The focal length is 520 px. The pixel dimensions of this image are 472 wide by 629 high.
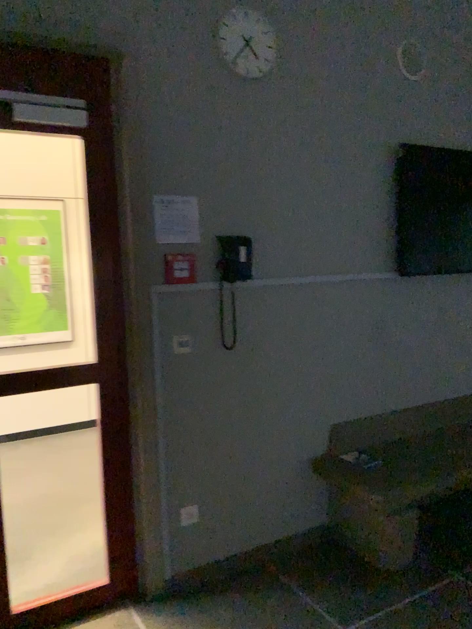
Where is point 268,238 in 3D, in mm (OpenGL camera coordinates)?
(164, 345, -2598)

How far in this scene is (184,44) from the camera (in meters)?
2.31

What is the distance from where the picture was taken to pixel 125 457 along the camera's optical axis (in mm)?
2334

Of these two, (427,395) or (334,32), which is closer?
(334,32)

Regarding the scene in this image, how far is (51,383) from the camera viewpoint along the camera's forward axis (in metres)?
2.18

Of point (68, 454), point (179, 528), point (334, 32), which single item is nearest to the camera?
point (179, 528)

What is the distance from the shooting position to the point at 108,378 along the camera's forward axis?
7.48 ft

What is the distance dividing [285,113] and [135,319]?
1267mm

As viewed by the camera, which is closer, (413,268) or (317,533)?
(317,533)

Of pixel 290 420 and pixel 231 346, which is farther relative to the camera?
pixel 290 420

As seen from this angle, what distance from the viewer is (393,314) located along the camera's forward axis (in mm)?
3051

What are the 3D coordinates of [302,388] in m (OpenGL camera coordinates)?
(0.36, -0.43, -2.76)

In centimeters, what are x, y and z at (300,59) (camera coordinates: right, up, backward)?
(32, 124, -261)

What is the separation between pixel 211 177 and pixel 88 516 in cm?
218

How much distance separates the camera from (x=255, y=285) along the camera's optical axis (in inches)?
101

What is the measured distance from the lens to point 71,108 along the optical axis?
82.9 inches

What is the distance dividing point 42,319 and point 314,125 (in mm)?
3058

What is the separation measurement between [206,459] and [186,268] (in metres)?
0.92

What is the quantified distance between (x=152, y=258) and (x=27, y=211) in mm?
2689

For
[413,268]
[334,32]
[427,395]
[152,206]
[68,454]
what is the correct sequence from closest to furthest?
[152,206] < [334,32] < [413,268] < [427,395] < [68,454]

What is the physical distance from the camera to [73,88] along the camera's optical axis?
214 cm

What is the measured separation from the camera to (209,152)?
95.0 inches

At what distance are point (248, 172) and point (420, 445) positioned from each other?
5.60 feet
